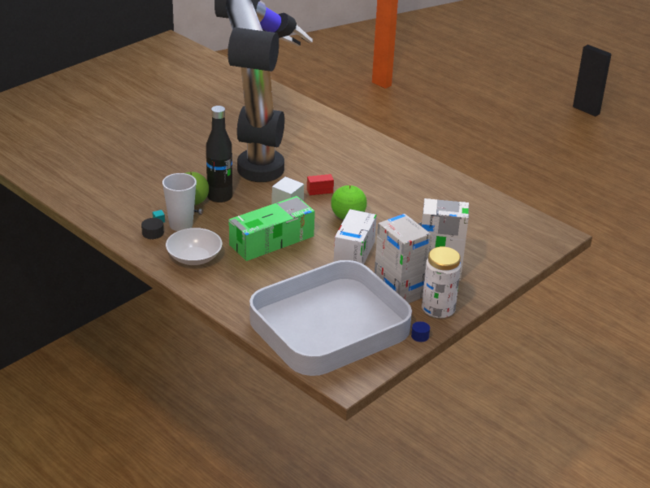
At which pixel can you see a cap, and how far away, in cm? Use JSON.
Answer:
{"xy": [152, 228], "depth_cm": 258.6}

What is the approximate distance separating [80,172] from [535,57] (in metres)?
3.184

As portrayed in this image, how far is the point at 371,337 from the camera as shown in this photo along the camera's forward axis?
2276mm

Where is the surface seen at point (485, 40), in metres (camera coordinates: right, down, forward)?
(0.773, -0.980, 5.621)

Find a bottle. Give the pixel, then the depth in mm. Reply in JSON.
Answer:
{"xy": [218, 159], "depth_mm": 2661}

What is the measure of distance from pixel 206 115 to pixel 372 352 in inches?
40.51

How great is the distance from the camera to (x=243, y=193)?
9.065 ft

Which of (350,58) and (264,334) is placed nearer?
(264,334)

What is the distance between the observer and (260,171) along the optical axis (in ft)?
9.144

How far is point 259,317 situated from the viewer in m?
2.312

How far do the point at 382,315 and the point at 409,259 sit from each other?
5.12 inches

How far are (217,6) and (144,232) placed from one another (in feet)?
2.122

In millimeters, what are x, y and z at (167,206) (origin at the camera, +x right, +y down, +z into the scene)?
(-350, -84, 2596)

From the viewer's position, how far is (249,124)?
274.1 centimetres

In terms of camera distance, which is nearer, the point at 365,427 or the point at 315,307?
the point at 315,307

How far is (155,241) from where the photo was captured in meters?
2.590

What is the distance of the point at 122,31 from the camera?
335.2cm

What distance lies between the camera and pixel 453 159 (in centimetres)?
469.2

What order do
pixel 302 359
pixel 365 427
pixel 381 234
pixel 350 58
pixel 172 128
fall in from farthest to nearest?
1. pixel 350 58
2. pixel 365 427
3. pixel 172 128
4. pixel 381 234
5. pixel 302 359
